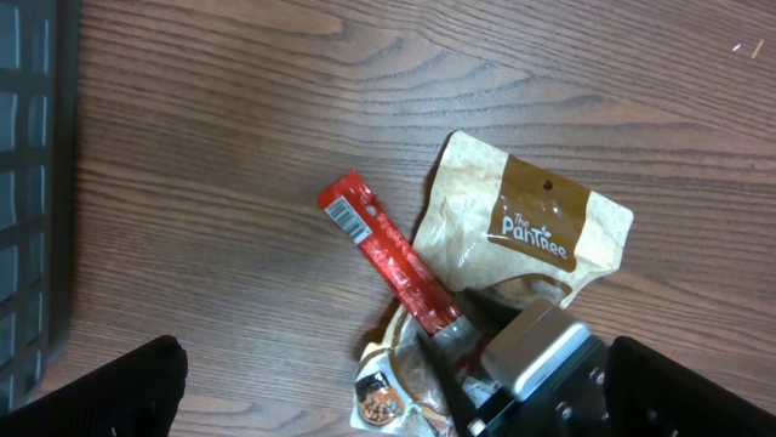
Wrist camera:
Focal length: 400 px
1. If a sheet were pulled sideways across the picture so it covered the red stick packet at (348, 202) before the tan snack pouch, which side would it come from, right or left?
left
2. If I nudge the red stick packet at (348, 202) away from the tan snack pouch, which way does it travel in the photo, right or left?
left
